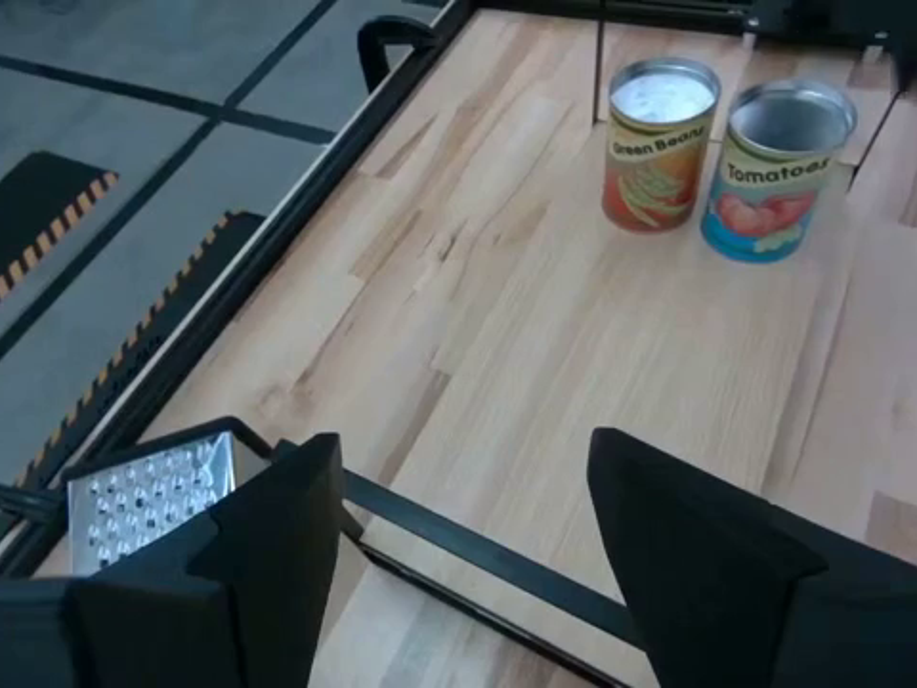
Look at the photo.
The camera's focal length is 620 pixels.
### How wide is the blue tomato can, so I know how far to open the claw?
A: 6.3 cm B: 2.5 cm C: 4.0 cm D: 9.9 cm
A: 6.3 cm

### What's the depth to the grater?
A: 39.3 cm B: 11.1 cm C: 74.1 cm D: 20.9 cm
A: 39.3 cm

### distance from camera to the blue tomato can?
A: 78.2 cm B: 35.8 cm
B: 35.8 cm

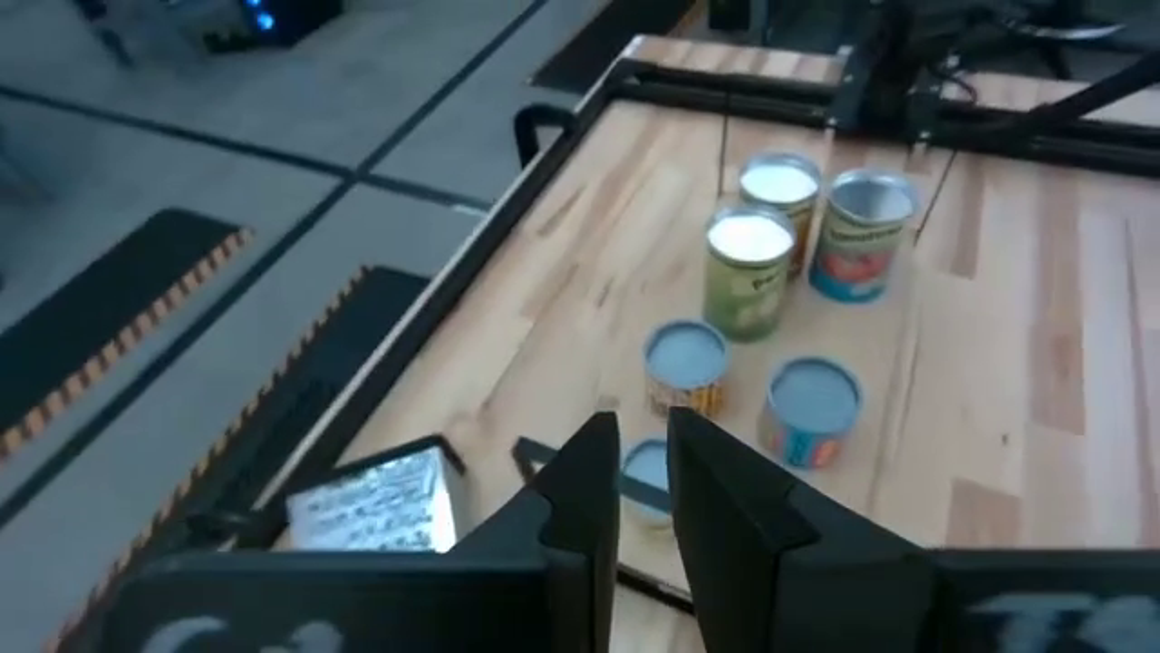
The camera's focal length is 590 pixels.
### How wide is one of the cans, so I know how far to open the claw?
A: 1.8 cm B: 4.1 cm C: 6.3 cm D: 2.7 cm
C: 6.3 cm

### What's the depth to the cans?
A: 21.5 cm B: 10.4 cm C: 44.3 cm
C: 44.3 cm

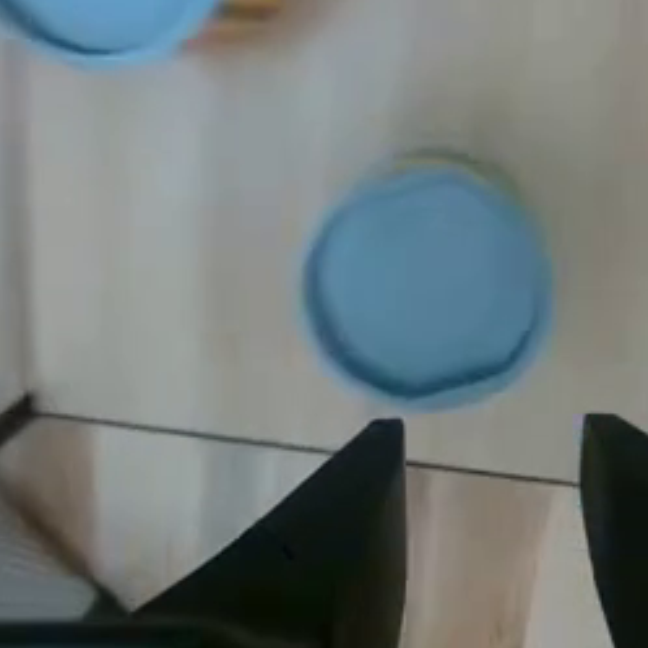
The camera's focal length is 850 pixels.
### How wide is the blue-lidded can, so I know how far to open the claw?
A: 6.5 cm B: 10.2 cm
A: 6.5 cm

### What's the depth to the blue-lidded can?
A: 22.2 cm B: 11.0 cm
A: 22.2 cm

